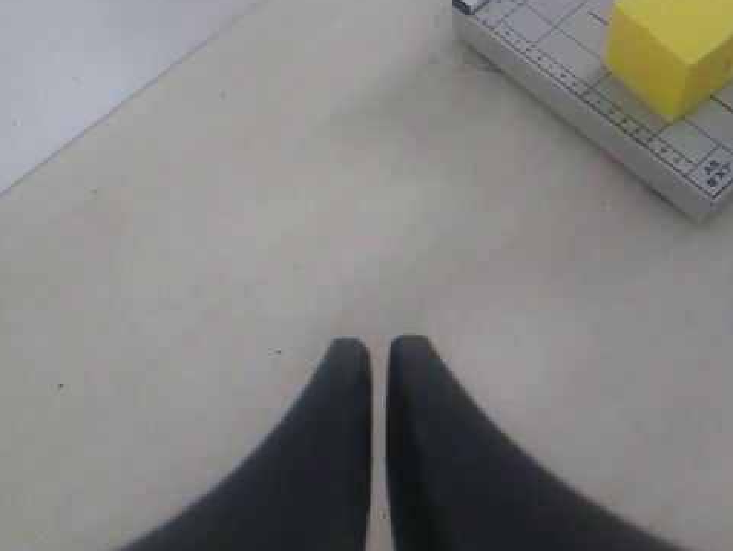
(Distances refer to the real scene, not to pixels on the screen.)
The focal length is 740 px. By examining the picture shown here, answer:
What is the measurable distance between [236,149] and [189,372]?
0.547ft

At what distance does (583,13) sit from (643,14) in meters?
0.084

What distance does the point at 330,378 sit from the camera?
0.336 feet

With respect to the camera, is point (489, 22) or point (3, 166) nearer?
point (489, 22)

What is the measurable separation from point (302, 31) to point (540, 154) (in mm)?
214

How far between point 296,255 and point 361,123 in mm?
110

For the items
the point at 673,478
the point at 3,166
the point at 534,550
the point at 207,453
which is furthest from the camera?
the point at 3,166

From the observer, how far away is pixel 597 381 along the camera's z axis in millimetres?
442

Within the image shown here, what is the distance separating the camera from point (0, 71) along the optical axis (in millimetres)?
496

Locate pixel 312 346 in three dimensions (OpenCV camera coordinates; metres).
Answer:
(-0.035, 0.045, 0.482)

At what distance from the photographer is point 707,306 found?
444 millimetres

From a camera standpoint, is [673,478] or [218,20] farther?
[218,20]

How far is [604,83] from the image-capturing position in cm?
46.5

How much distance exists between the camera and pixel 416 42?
1.799 feet

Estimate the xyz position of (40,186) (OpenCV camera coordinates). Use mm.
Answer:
(-249, -68, 567)

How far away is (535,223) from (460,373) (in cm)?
11.1

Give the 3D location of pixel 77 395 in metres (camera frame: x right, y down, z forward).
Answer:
(-0.192, 0.079, 0.501)

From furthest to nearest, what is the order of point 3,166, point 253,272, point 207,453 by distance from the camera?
point 3,166 → point 253,272 → point 207,453

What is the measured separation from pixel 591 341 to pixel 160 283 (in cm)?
29.0

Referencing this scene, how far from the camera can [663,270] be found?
1.496 feet

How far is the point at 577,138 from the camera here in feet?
1.626

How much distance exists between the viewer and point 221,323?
50.0cm

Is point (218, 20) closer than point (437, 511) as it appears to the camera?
No
